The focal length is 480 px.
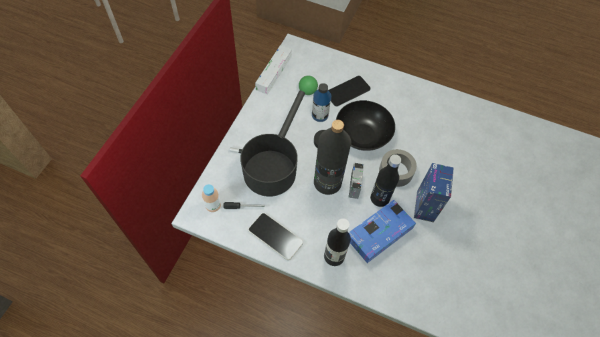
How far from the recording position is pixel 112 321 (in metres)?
2.143

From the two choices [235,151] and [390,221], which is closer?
[390,221]

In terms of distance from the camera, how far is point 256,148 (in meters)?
1.498

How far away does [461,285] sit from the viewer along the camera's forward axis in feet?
4.398

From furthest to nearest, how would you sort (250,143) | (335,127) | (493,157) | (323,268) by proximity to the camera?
(493,157) → (250,143) → (323,268) → (335,127)

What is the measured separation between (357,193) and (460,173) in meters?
0.354

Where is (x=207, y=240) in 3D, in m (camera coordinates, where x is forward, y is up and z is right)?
(1.396, -0.210, -0.268)

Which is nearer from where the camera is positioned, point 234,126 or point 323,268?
point 323,268

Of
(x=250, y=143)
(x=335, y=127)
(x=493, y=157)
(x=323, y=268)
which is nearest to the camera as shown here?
(x=335, y=127)

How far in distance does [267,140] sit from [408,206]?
0.476m

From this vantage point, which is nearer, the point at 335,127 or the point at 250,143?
the point at 335,127

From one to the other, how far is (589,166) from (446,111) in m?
0.482

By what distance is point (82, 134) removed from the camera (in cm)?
262.8

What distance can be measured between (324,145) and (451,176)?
36.5 cm

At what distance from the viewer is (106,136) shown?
2627 millimetres

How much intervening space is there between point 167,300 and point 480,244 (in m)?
1.437

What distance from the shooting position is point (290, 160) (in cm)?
152.1

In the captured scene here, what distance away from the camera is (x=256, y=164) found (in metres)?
1.508

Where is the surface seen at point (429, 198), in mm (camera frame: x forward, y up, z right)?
(1316, -82, 356)

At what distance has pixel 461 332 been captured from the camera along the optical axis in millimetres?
1276

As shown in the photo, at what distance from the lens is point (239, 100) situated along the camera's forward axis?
2295mm

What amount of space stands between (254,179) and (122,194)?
492 millimetres

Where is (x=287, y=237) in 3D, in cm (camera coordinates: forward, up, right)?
(138.7, -19.9, -3.6)
